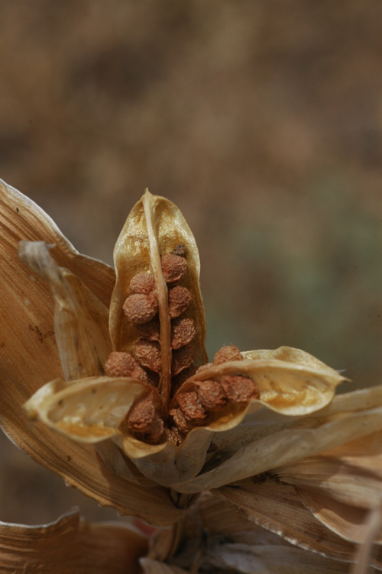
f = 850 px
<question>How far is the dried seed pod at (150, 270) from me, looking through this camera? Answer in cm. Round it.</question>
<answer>Maybe 14 centimetres.</answer>
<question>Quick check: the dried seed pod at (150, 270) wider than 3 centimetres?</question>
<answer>No</answer>
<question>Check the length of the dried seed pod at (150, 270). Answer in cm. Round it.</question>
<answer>About 4 centimetres, I think.</answer>
